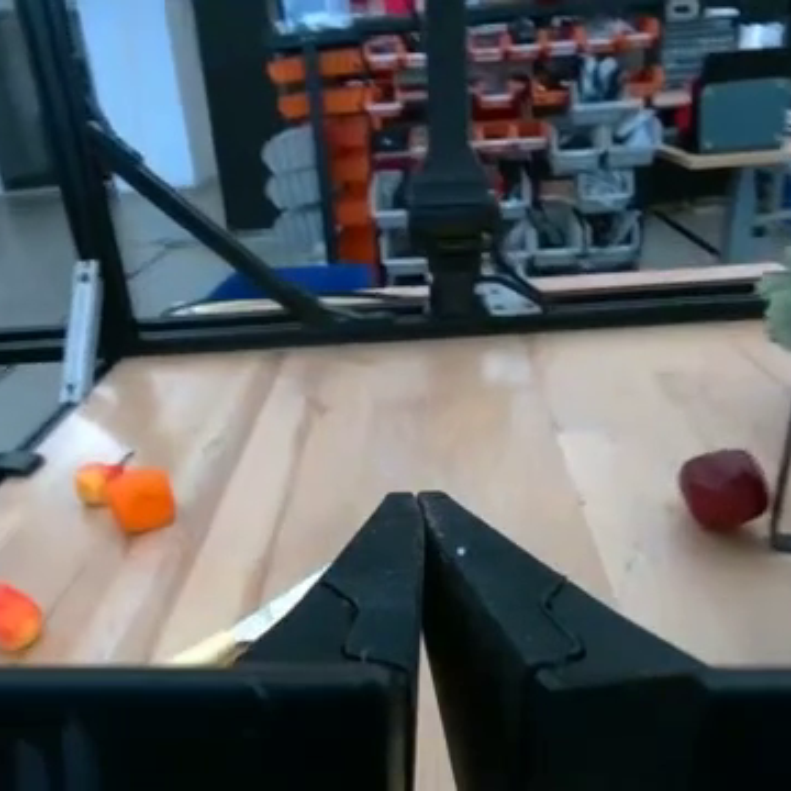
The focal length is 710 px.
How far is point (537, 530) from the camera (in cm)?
42.5
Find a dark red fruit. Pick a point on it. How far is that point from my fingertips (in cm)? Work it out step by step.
Where the fingertips would meet: at (412, 521), depth ≈ 10.9 cm
Dark red fruit: at (719, 488), depth ≈ 38.6 cm
Forward = object depth - fingertip depth = 38.6 - 10.9 = 27.7 cm
Right of the fingertips ≈ 19.6 cm
Down from the fingertips ≈ 3.0 cm
Total distance = sqrt(forward^2 + right^2 + down^2) = sqrt(27.7^2 + 19.6^2 + 3.0^2) = 34.1 cm
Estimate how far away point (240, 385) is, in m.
0.668
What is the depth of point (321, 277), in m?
2.841
